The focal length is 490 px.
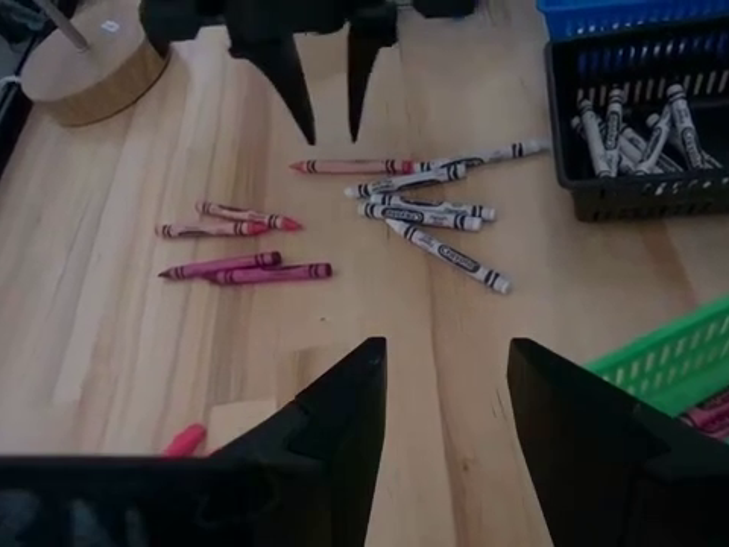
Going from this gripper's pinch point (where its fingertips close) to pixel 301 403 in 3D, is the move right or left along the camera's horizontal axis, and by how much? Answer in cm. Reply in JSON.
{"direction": "left", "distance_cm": 2.9}

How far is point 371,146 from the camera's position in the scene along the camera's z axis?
1.177ft

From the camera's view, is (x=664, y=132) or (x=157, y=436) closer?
(x=664, y=132)

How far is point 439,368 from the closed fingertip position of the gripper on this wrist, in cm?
15.7

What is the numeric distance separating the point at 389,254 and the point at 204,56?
1.025 ft

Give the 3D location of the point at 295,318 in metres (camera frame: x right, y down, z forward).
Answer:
(-0.041, 0.027, 0.305)

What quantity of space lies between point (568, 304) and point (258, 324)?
183 mm

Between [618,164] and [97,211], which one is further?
[97,211]

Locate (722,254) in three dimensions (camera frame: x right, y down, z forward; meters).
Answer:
(0.189, -0.010, 0.243)

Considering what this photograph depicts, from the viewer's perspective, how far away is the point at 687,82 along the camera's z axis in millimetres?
280

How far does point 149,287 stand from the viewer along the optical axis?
0.355 meters

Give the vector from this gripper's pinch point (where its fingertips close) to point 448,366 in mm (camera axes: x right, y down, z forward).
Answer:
(26, 30, 151)

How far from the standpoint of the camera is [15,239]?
429mm

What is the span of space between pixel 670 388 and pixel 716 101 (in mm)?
188

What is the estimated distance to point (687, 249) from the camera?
249 mm

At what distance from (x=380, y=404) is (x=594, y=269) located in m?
0.212

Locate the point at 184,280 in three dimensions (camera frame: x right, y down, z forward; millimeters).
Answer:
(-122, 5, 348)

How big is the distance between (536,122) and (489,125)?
3.2 centimetres

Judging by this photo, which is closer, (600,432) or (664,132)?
(600,432)

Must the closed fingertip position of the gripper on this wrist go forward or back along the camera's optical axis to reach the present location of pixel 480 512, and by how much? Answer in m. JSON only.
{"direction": "forward", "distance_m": 0.112}

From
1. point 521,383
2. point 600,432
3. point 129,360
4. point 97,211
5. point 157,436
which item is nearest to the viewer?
point 600,432

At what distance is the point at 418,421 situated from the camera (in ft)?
0.820

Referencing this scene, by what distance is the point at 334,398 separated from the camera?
0.246 ft

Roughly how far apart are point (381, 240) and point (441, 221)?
40mm

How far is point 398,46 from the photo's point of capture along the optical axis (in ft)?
1.335

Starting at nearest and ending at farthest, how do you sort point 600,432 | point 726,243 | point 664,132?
point 600,432 → point 726,243 → point 664,132

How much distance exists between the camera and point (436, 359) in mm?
264
